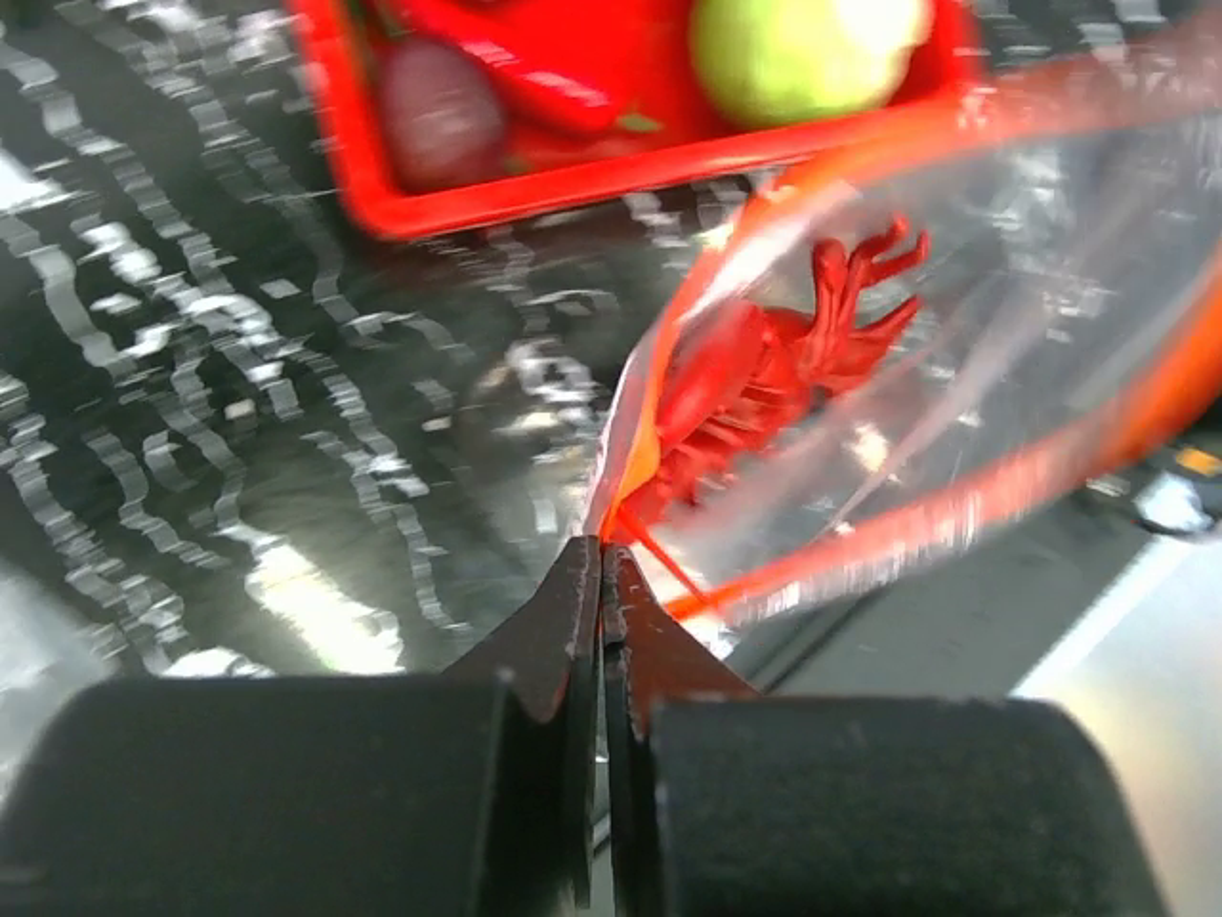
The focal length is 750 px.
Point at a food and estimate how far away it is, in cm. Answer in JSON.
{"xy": [440, 106], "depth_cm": 29.4}
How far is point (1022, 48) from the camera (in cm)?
45.1
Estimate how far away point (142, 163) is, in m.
0.33
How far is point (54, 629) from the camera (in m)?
0.33
